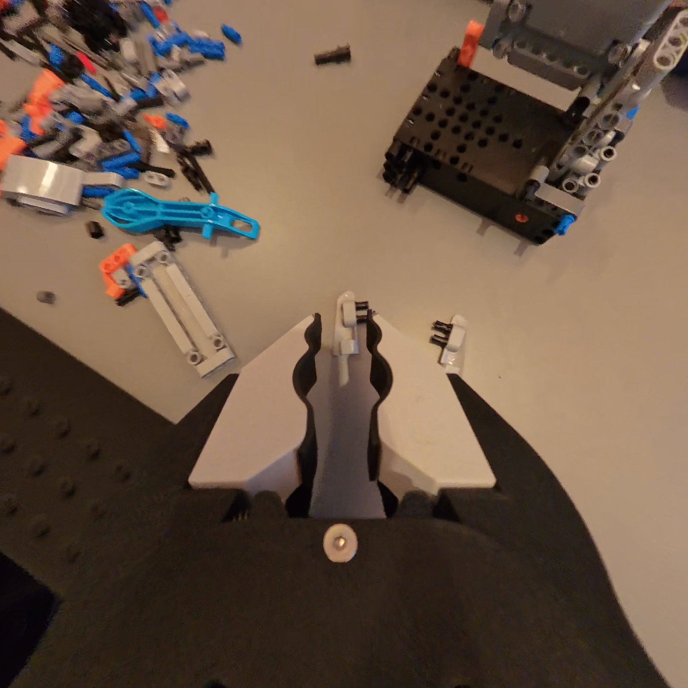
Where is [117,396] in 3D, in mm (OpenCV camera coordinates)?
(-134, 31, 171)

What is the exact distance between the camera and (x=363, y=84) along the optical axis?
0.19 m

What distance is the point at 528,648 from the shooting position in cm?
3.9

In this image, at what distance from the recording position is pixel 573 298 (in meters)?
0.17

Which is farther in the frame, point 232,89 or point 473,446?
point 232,89

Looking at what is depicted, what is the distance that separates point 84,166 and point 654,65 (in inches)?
11.51

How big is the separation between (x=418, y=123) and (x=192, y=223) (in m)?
0.14

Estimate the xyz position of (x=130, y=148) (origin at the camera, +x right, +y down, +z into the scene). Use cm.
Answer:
(-13.9, -12.8, 18.9)

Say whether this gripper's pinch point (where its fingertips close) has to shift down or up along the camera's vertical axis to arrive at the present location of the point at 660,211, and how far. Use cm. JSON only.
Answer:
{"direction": "up", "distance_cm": 6.3}

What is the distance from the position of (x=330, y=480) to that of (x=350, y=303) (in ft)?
0.34

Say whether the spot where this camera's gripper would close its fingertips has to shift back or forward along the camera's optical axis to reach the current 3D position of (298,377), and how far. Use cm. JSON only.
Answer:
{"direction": "back", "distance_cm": 5.8}

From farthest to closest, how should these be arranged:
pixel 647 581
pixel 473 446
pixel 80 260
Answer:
pixel 80 260
pixel 647 581
pixel 473 446

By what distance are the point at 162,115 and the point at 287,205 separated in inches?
4.32

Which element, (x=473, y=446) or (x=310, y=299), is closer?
(x=473, y=446)

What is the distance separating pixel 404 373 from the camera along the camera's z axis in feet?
0.31

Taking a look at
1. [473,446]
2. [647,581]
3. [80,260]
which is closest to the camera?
[473,446]

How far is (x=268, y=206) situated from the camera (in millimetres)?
186

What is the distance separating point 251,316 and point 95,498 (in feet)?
0.41

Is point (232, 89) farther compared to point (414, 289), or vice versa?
point (232, 89)

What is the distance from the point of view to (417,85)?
188mm

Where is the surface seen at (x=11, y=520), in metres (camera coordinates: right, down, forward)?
(-0.176, 0.094, 0.153)

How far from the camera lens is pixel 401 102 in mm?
187

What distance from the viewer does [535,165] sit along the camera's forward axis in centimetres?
15.3

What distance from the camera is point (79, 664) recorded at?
0.04 m

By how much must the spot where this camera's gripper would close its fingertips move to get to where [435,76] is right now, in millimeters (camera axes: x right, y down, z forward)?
(51, -136, 10)

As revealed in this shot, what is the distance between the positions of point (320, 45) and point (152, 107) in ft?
0.40

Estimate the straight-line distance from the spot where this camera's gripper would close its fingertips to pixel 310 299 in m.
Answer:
0.04
